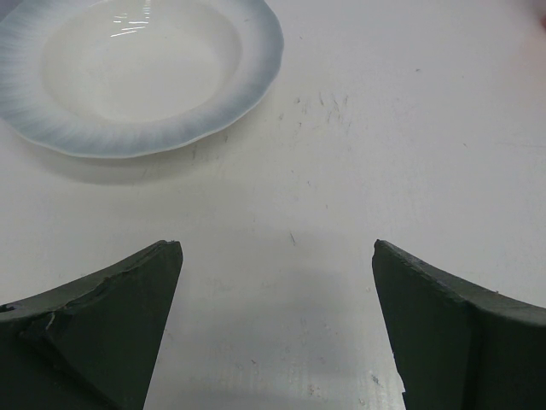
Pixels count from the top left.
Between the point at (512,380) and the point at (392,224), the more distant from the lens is the point at (392,224).
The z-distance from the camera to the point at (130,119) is 9.8 inches.
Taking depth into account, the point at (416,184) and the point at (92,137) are 8.5 inches apart.
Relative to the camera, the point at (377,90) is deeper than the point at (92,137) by 3.3 inches.
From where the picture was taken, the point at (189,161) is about 9.4 inches away.
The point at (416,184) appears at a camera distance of 9.3 inches.
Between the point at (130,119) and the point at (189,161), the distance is 2.3 inches.
